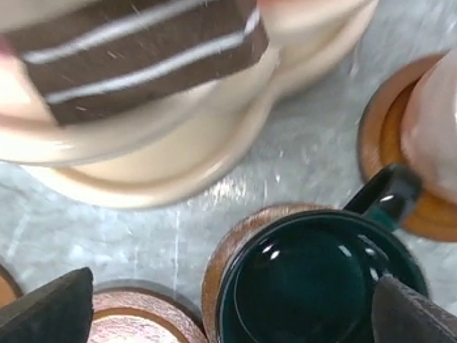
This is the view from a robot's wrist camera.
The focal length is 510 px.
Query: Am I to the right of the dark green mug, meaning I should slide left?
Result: nope
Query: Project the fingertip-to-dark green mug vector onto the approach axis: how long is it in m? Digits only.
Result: 0.073
